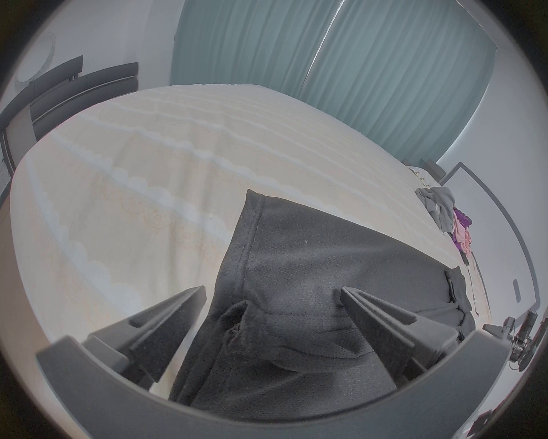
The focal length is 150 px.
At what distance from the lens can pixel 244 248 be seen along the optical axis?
4.02 inches

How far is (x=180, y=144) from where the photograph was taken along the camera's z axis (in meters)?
0.153

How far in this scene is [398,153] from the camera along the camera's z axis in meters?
1.221

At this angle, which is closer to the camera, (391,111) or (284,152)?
(284,152)

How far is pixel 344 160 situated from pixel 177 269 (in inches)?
13.94

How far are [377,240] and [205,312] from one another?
0.608ft

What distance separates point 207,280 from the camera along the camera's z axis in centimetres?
8.5

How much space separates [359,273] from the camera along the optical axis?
0.121 meters

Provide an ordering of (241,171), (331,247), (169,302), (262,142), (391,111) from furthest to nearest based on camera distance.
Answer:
(391,111) > (262,142) > (241,171) > (331,247) > (169,302)

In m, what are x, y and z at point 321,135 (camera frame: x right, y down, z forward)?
(0.133, -0.234, 0.368)

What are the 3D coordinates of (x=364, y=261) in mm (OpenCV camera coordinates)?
(90, 42, 130)

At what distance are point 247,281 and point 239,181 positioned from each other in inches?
3.92

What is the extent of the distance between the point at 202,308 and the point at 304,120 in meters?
0.526

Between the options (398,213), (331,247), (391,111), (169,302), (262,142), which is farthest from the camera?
(391,111)

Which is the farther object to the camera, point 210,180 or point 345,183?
point 345,183

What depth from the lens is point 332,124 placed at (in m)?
0.602

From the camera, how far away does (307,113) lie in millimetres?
577

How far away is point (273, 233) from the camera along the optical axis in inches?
4.53

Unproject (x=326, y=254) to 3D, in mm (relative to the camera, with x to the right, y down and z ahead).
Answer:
(45, 30, 120)

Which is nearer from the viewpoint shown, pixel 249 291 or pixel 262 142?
pixel 249 291

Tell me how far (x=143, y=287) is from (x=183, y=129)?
0.212 meters

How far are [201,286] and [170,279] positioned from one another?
0.84 inches

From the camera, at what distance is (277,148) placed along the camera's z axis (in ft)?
0.723
